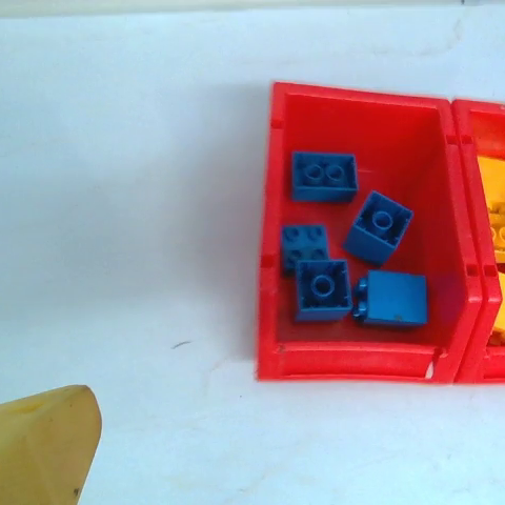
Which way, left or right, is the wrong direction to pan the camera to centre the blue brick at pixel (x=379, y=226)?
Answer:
left
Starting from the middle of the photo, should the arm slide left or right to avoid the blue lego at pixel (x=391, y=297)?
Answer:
left
